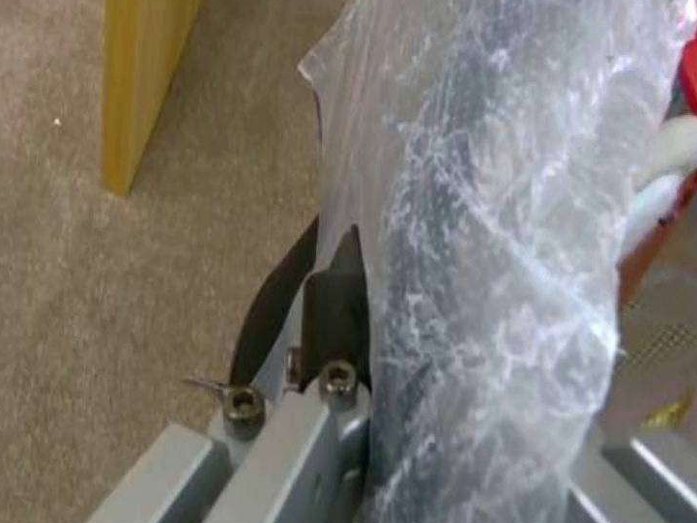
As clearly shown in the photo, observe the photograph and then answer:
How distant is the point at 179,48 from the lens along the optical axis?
497mm

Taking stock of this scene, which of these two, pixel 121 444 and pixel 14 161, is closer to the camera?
pixel 121 444

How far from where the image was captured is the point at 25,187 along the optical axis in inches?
15.42

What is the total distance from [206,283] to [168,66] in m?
0.18

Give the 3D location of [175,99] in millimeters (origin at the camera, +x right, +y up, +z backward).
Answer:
(-185, 130, -495)

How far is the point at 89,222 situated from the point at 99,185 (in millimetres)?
32

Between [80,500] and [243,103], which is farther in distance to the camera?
[243,103]

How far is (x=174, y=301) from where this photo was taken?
409 millimetres

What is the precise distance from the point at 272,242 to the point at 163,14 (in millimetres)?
183

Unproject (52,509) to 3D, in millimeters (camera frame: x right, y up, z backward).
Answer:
(-206, -130, -315)

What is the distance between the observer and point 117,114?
36.5 cm

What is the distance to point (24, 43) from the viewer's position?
1.460ft

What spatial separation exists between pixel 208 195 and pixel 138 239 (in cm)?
7.7

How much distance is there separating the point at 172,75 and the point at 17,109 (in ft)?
0.48

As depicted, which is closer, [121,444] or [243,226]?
[121,444]

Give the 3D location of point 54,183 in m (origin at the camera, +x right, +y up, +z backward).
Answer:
(-0.261, 0.052, -0.404)

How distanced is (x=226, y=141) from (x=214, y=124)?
21 mm

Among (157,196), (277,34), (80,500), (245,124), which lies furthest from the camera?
(277,34)

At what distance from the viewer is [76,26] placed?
0.48 metres

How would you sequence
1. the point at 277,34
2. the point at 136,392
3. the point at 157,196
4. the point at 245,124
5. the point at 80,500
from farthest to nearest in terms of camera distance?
1. the point at 277,34
2. the point at 245,124
3. the point at 157,196
4. the point at 136,392
5. the point at 80,500

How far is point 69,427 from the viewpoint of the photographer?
338 millimetres

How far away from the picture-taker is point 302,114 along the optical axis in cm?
56.1

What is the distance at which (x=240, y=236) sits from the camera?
462 millimetres
